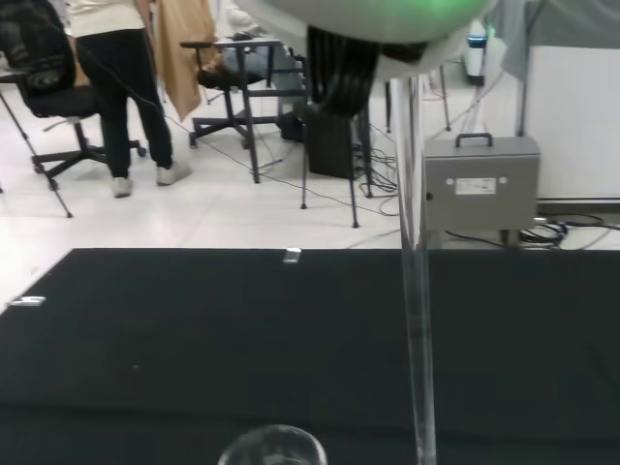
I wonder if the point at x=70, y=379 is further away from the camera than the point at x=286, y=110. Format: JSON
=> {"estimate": false}
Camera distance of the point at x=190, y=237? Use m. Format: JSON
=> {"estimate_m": 2.623}
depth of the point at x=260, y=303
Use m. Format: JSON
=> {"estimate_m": 0.728}
